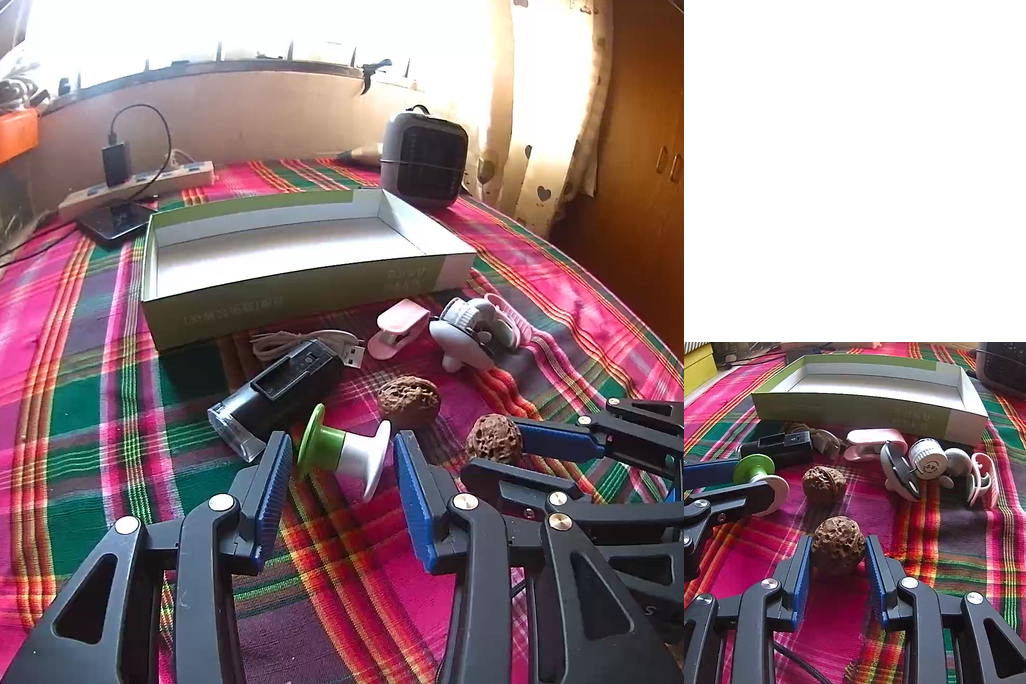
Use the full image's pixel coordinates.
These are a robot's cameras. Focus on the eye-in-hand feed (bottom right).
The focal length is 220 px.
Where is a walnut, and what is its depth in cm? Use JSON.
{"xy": [837, 545], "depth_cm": 10.5}
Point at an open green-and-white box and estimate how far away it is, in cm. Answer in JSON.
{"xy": [856, 408], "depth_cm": 19.4}
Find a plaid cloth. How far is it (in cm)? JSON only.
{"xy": [1016, 568], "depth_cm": 10.1}
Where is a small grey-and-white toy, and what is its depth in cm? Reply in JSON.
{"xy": [899, 472], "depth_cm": 12.6}
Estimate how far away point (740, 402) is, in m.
0.29
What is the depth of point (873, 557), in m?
0.10
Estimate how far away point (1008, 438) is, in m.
0.18
